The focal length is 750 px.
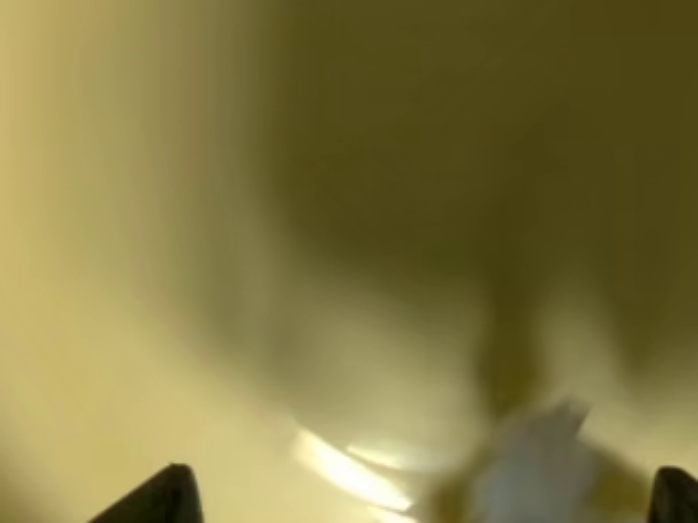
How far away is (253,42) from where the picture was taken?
10.7cm

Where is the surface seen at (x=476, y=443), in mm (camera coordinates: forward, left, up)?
(116, -20, -29)

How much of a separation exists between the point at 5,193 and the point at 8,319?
20 millimetres

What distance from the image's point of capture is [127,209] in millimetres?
117

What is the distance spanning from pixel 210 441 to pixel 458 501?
0.04m

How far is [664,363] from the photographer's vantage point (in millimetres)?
107

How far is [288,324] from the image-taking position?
0.383ft

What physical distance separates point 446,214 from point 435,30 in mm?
26

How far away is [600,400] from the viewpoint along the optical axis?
0.11m

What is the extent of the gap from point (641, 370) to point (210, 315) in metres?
0.07

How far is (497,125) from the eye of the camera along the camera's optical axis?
0.338 feet

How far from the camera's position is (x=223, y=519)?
12.7 cm

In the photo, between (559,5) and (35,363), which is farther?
(35,363)

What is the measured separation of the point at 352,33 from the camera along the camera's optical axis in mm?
104

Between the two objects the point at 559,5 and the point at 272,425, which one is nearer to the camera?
the point at 559,5

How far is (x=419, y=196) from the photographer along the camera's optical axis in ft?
0.35

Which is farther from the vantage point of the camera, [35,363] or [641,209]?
[35,363]

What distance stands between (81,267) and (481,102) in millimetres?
66

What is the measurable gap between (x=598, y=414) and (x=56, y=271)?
87 millimetres

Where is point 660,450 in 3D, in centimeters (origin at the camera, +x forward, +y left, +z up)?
(11.1, -4.8, -2.9)

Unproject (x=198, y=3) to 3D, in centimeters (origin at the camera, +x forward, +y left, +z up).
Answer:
(10.7, 2.1, 3.6)
